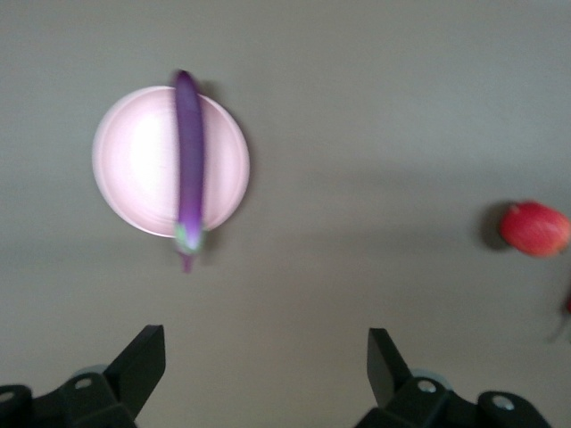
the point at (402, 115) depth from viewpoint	19.0 inches
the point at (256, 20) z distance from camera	17.8 inches
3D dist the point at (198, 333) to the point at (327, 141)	13.7 inches
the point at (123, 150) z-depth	18.2 inches
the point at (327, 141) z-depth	19.1 inches
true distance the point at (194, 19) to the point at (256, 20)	3.2 inches
